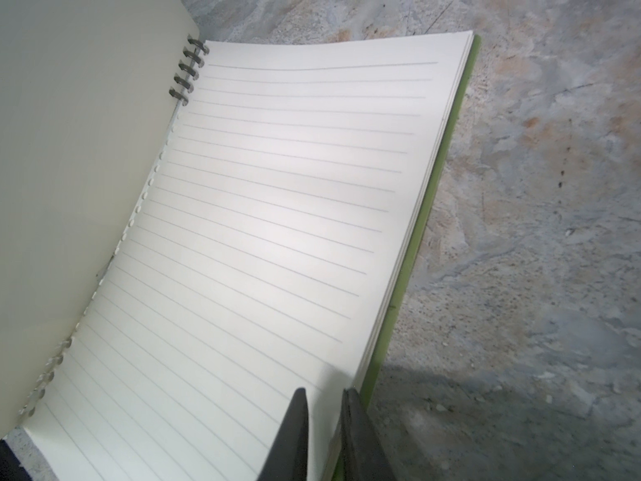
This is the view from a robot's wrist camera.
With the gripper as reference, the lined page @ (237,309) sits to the left.
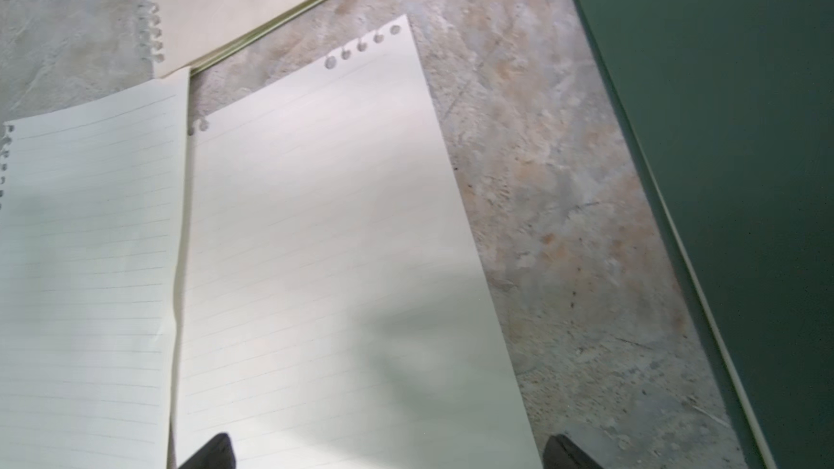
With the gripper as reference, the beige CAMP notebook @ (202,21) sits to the left.
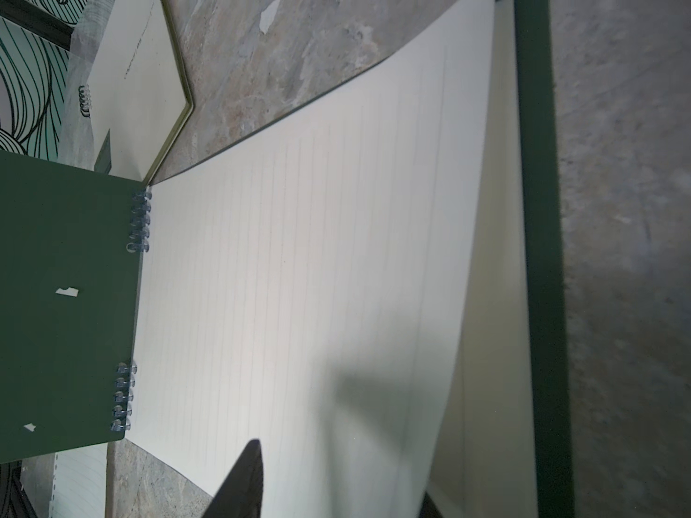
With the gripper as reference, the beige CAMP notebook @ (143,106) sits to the left.
